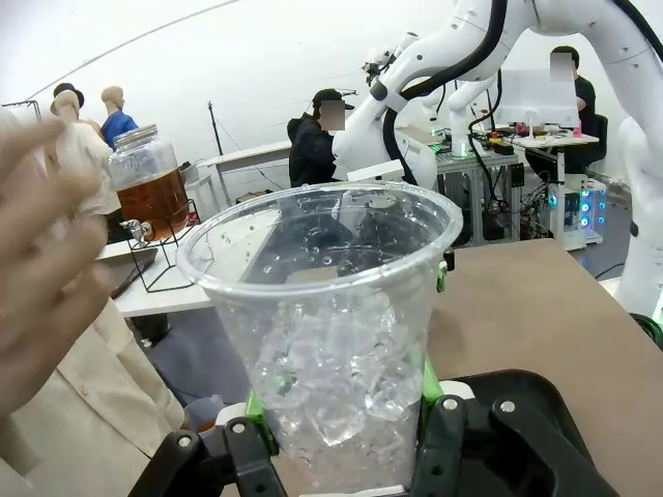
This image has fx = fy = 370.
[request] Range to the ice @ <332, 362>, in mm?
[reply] Estimated at 88 millimetres.
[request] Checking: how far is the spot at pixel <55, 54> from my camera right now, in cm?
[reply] Roughly 281.7 centimetres.
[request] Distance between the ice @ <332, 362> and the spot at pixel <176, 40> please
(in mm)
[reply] Close to 4230 millimetres.
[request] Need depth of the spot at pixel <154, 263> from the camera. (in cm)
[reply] 97.7 centimetres.
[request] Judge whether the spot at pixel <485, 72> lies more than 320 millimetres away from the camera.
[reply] yes
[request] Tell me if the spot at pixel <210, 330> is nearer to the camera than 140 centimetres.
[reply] no
